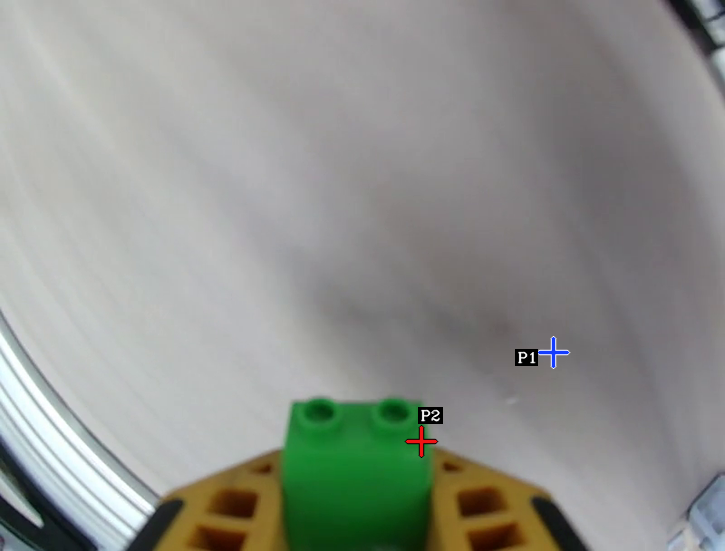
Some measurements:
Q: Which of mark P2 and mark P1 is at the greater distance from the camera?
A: Mark P1 lies farther out.
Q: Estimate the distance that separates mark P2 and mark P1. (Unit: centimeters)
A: My estimate is 9.9cm.
